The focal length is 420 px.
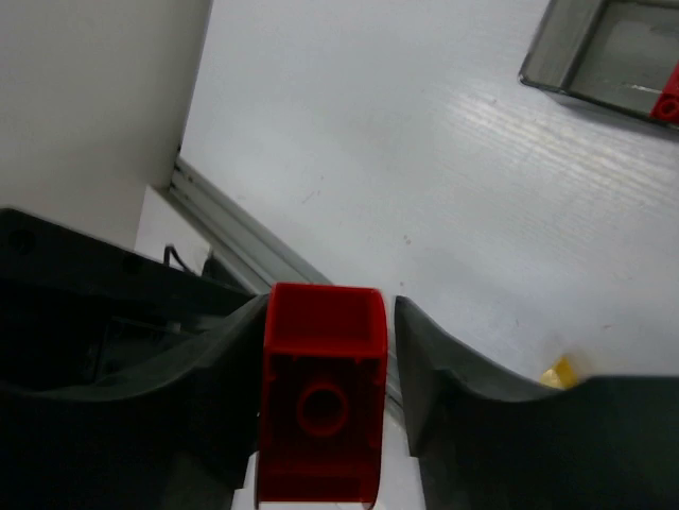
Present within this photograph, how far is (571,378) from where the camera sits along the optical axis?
11.23 inches

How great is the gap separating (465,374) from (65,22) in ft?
2.002

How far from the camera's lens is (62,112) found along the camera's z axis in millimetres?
524

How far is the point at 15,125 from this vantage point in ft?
1.641

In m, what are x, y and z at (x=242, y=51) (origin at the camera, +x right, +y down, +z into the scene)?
(-0.128, -0.241, 0.497)

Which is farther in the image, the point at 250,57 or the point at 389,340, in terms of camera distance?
the point at 250,57

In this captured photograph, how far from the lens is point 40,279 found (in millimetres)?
124

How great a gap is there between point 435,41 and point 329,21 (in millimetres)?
126

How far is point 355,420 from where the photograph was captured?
114mm

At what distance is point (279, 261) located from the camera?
1.586 feet

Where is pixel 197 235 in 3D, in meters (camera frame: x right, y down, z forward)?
(-0.207, -0.023, 0.569)

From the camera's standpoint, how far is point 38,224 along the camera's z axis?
0.128 m

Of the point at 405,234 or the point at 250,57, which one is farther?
the point at 250,57

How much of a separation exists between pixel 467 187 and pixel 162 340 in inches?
10.22

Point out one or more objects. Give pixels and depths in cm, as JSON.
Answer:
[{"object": "red brick", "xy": [320, 408], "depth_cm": 11.4}, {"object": "yellow lego", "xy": [559, 372], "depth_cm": 27.8}, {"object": "aluminium rail", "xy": [245, 239], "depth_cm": 52.0}, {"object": "white table", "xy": [424, 191], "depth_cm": 35.7}]

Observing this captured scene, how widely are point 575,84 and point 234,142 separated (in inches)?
14.97

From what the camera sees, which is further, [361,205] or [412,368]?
[361,205]

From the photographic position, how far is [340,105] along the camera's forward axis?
40.9 cm
